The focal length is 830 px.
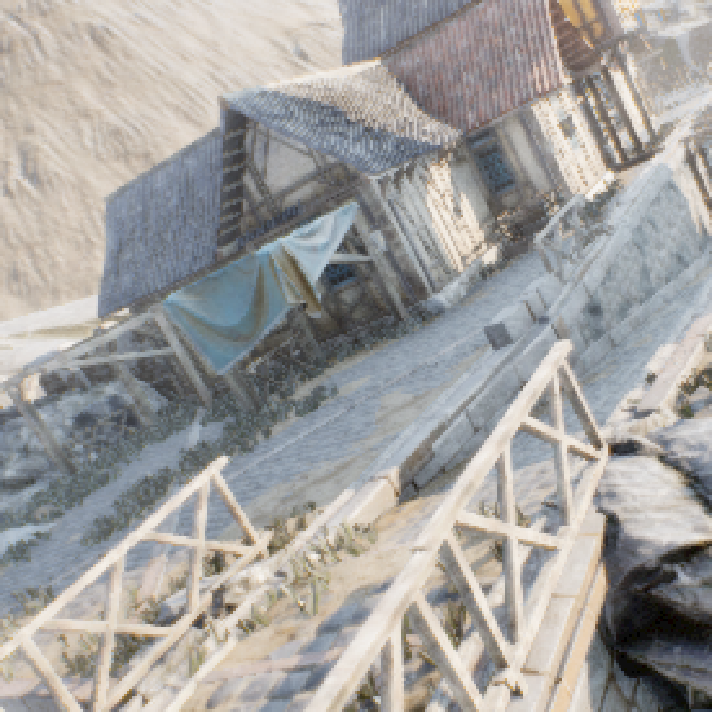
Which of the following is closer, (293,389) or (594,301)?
(594,301)

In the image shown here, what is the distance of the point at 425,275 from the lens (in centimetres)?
1931

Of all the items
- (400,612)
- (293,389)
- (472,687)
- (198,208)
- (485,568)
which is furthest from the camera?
(198,208)

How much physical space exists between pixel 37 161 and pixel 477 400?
270 ft

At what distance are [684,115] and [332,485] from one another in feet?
90.0

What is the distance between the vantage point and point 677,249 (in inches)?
834

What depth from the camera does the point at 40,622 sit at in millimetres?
7470

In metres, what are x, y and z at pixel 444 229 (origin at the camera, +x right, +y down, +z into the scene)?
(2.31, -3.21, 20.61)

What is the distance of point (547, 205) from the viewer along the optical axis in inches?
786

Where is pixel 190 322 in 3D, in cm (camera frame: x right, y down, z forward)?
(-325, -73, 1792)

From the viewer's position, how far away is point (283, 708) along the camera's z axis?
6475mm

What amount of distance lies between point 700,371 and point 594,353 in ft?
21.7

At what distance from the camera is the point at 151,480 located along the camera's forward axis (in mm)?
17175

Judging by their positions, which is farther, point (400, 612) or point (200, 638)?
point (200, 638)

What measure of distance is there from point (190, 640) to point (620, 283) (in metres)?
11.6

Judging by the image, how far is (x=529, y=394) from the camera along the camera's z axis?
608cm

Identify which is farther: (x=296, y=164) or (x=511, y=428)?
(x=296, y=164)

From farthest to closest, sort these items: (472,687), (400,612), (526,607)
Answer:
(526,607) → (472,687) → (400,612)

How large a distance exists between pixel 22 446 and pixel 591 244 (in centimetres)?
1704

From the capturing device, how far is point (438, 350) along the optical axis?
15502 mm

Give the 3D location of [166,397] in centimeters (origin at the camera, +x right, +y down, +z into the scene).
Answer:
(-578, 127, 2807)

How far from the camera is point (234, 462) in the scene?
15724mm

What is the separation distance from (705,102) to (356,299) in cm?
2143
